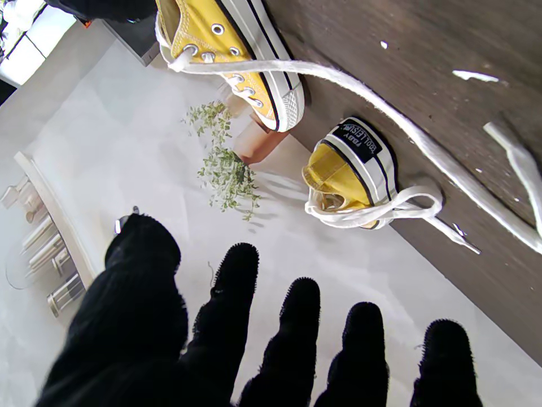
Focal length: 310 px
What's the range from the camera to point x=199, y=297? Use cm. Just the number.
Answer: 60.6
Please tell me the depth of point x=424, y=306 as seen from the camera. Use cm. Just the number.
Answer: 47.1
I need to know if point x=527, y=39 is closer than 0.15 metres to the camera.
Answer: Yep
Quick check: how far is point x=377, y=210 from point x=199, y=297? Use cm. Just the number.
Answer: 43.7
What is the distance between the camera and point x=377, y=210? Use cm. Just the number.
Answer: 29.1
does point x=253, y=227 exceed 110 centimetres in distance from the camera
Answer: Nope
